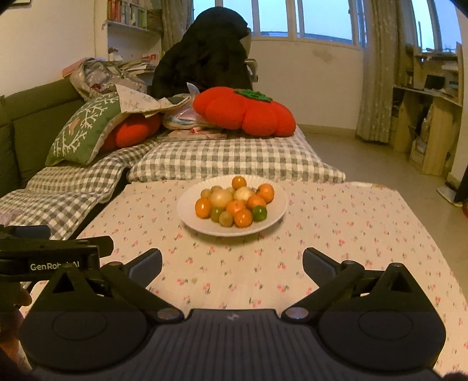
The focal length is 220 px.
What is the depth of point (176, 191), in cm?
53.1
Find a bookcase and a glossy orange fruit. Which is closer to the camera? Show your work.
Bookcase: at (137, 45), depth ~ 163.2 cm
Glossy orange fruit: at (202, 205), depth ~ 39.5 cm
Depths: 39.5 < 163.2
Answer: glossy orange fruit
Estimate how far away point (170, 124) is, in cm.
77.6
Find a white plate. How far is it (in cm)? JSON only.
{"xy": [277, 208], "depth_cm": 39.3}
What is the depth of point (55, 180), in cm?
57.0
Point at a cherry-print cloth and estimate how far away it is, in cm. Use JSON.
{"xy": [366, 224], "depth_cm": 38.4}
